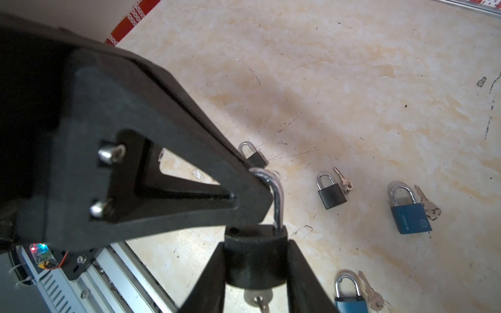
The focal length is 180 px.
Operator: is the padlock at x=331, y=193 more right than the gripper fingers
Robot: yep
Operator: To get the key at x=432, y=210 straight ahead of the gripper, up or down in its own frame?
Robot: Go down.
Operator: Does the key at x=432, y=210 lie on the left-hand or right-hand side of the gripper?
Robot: From what I can see, right.
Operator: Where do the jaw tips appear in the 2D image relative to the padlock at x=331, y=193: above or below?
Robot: The jaw tips appear below the padlock at x=331, y=193 in the 2D image.
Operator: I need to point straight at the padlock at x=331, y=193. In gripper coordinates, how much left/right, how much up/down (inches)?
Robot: Shift 4.7 in right and 3.2 in down.
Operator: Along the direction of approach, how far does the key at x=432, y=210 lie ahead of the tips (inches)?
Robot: 4.8 in forward.
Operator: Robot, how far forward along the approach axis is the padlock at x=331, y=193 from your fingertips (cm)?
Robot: Approximately 14.7 cm.
